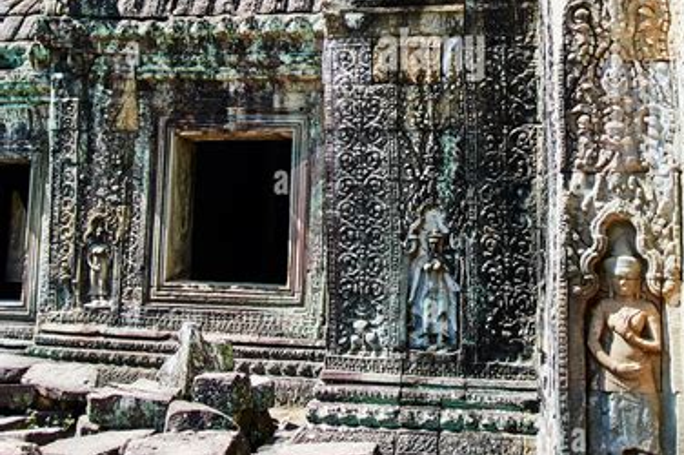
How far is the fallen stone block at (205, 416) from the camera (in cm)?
495.3
